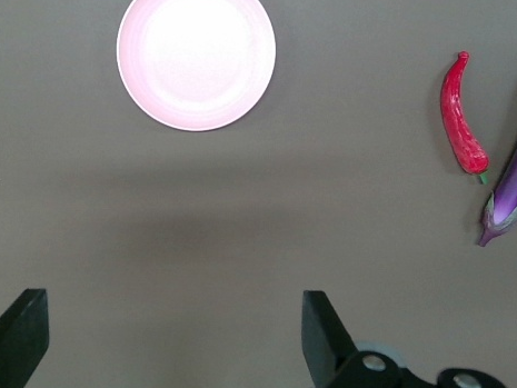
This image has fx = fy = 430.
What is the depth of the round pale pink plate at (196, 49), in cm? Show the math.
True size ≈ 19.8 cm
Opposite edges: (117, 50), (275, 50)
Apparent size = 275 - 117 = 158 px
Distance from the camera = focal length × true size / apparent size = 430 × 19.8 / 158 = 53.9 cm
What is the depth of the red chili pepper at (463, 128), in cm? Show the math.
True size ≈ 14.3 cm
Opposite edges: (452, 67), (471, 173)
Apparent size = √((471 - 452)² + (173 - 67)²) = 108 px
Distance from the camera = focal length × true size / apparent size = 430 × 14.3 / 108 = 56.9 cm
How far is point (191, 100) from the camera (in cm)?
55.9
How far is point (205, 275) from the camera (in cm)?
60.7
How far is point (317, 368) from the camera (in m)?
0.13
